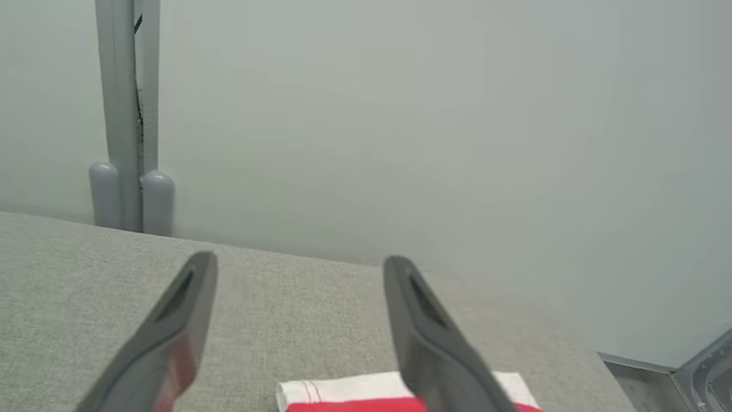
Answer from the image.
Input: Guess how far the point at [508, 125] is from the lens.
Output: 555mm
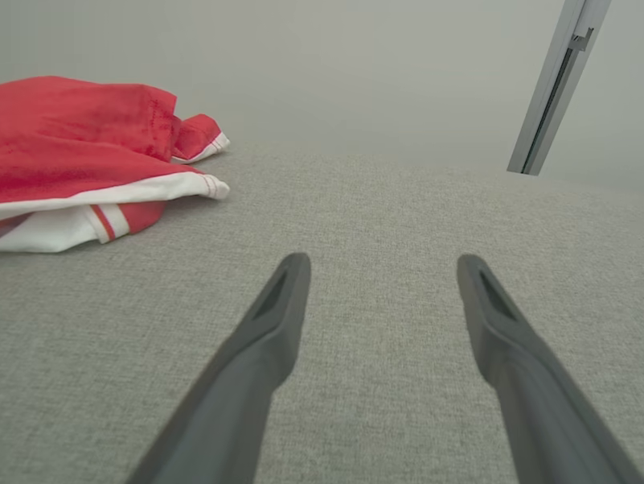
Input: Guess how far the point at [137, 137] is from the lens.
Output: 306mm
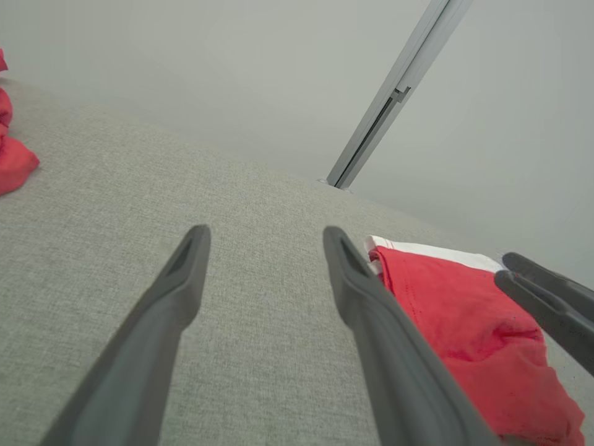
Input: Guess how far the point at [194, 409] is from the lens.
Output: 149mm
